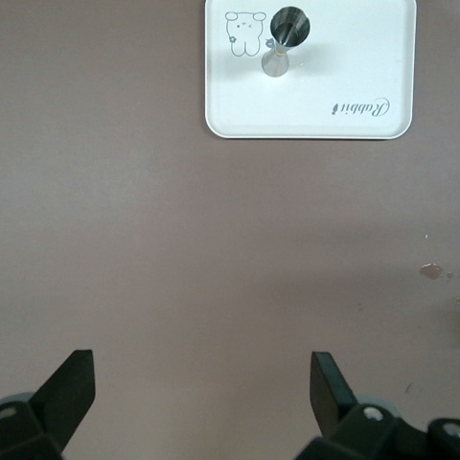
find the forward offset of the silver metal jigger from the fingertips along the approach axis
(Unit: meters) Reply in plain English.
0.296 m forward.
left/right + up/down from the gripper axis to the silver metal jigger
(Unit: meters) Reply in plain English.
0.086 m to the right and 0.282 m up in the tool frame.
